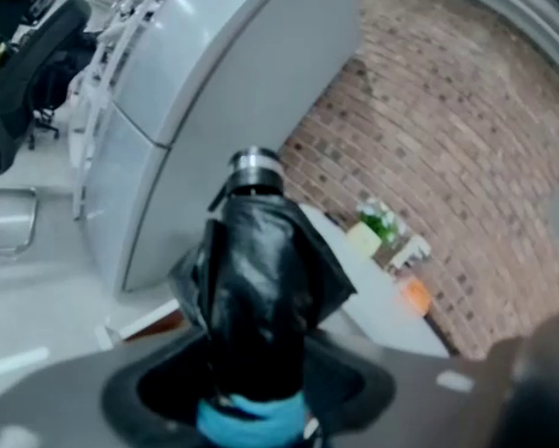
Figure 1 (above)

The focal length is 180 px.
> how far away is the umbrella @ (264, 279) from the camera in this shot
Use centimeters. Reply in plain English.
Approximately 9.3 centimetres.
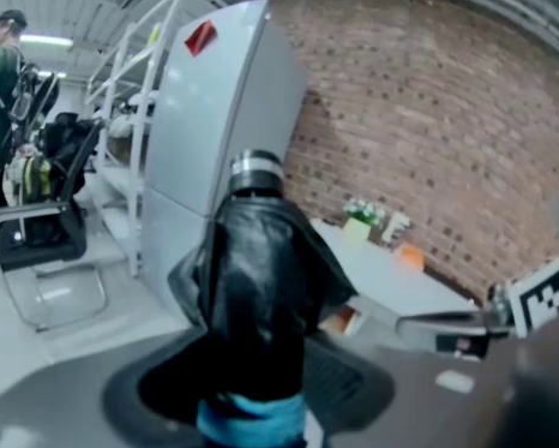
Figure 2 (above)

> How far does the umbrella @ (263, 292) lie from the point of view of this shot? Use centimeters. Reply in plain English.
I'd say 7.7 centimetres.
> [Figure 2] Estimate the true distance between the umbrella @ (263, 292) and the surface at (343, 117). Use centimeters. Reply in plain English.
It comes to 109.4 centimetres.
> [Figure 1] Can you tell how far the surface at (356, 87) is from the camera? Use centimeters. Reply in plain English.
Estimated at 70.3 centimetres.
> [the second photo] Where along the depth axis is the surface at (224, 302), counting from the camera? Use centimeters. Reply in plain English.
Somewhere near 7.8 centimetres.
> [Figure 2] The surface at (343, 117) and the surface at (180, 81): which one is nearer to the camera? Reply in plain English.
The surface at (180, 81) is closer.
